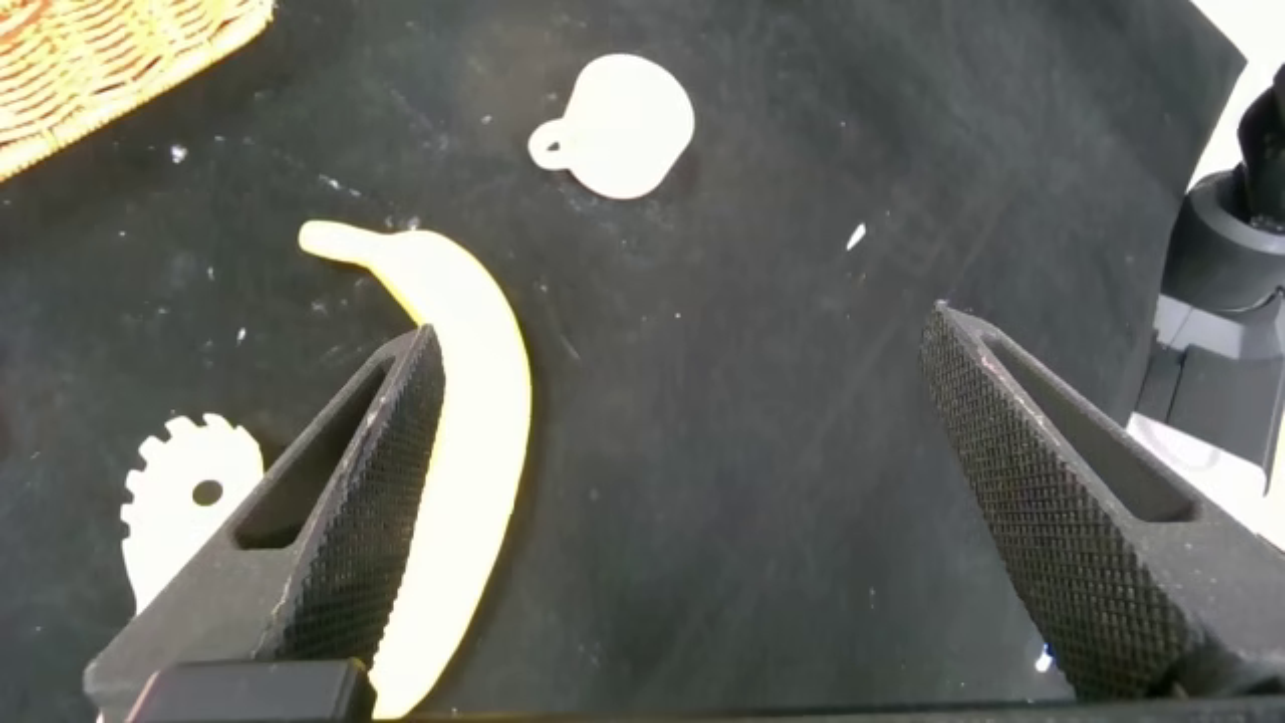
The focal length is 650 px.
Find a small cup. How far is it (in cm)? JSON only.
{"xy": [617, 139], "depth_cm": 27.9}
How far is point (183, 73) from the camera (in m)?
0.258
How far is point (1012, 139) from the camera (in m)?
0.431
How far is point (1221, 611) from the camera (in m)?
0.065
